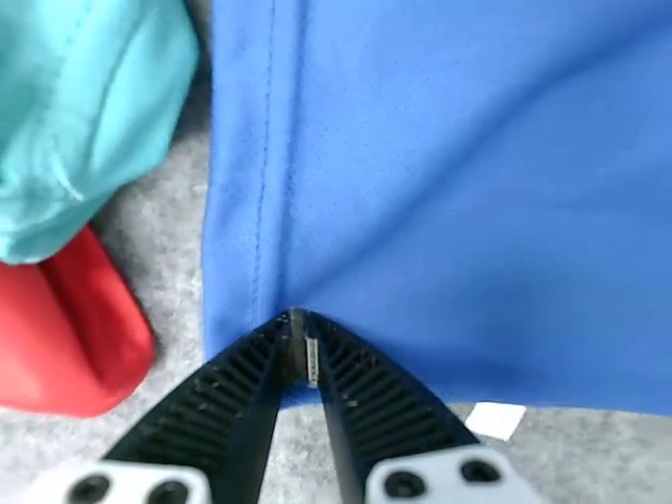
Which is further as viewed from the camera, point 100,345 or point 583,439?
point 583,439

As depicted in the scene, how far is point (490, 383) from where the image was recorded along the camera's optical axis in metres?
0.131

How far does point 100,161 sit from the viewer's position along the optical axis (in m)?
0.092

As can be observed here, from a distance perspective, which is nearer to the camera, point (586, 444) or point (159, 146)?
point (159, 146)

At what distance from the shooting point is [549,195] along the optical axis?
0.117m

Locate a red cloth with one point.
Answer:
(63, 336)

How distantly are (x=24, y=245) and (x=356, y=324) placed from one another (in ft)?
0.260

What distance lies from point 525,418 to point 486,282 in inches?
1.92

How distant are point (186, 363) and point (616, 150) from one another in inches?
4.90

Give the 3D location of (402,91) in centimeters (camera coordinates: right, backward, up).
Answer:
(1.8, -11.0, 3.5)

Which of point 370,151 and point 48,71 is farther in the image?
point 370,151

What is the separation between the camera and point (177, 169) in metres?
0.121

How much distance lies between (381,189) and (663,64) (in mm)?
68

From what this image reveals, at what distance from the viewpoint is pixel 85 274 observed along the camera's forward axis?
0.399ft

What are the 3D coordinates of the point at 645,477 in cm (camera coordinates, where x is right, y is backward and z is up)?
(10.2, -15.0, -7.3)

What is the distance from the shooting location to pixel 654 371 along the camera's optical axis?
126 mm

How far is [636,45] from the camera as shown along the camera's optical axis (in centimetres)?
10.5

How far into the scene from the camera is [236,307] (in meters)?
0.124
